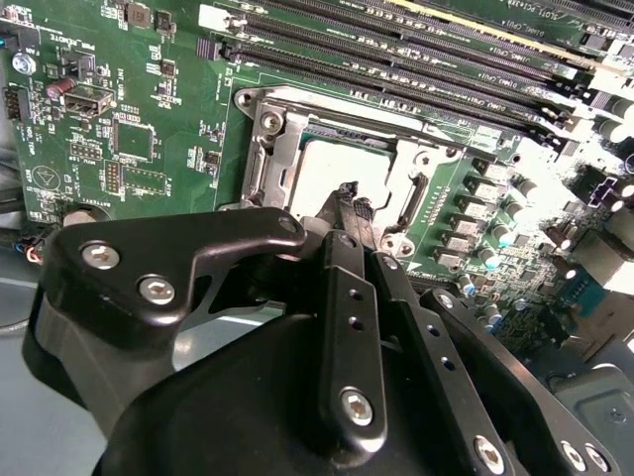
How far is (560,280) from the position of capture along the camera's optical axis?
223 millimetres

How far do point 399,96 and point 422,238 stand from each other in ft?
0.250

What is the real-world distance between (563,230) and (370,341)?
0.175 metres

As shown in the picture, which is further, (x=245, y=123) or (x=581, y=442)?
(x=245, y=123)

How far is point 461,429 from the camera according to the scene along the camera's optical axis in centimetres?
6.6

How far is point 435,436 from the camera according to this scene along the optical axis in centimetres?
6.9

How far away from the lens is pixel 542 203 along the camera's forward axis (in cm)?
19.6

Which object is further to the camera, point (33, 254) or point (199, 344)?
point (199, 344)

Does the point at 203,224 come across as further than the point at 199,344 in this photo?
No

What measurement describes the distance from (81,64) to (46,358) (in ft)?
0.417

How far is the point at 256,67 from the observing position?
0.157 m

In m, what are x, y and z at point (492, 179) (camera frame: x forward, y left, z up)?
(0.187, -0.085, 0.027)

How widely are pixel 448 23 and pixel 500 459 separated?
0.483 ft

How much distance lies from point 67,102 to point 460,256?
7.62 inches

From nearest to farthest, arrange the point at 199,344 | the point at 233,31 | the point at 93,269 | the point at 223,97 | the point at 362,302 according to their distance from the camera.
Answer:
the point at 93,269
the point at 362,302
the point at 233,31
the point at 223,97
the point at 199,344

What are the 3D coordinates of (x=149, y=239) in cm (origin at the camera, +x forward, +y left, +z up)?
(8.1, 3.5, -0.1)

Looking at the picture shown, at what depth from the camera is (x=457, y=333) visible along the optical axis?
0.348 feet

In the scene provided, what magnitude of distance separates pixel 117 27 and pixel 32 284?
0.462ft

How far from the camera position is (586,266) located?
0.201m

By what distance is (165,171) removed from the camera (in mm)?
181

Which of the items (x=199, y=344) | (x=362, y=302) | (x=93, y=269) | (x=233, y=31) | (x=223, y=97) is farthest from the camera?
(x=199, y=344)

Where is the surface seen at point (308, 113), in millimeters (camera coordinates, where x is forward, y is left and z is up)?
(163, 3, 51)

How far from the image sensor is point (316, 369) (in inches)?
2.75
